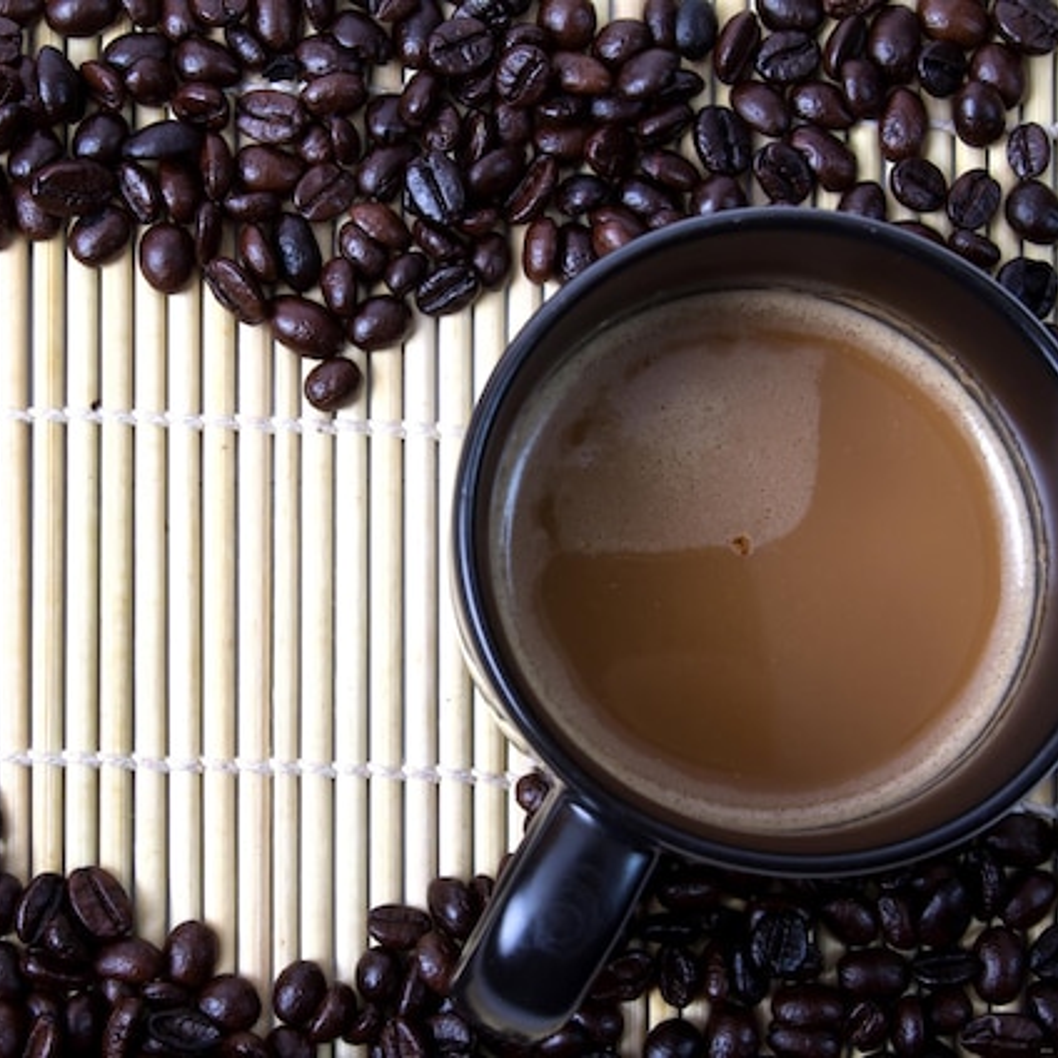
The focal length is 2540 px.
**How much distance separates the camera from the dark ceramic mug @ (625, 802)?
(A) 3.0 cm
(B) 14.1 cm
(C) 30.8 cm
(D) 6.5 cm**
(C) 30.8 cm

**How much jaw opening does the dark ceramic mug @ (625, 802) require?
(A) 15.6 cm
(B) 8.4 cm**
(B) 8.4 cm

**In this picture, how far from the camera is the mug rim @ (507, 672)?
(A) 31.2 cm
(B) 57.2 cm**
(A) 31.2 cm

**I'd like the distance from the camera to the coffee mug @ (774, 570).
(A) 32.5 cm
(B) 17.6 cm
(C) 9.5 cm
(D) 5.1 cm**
(A) 32.5 cm

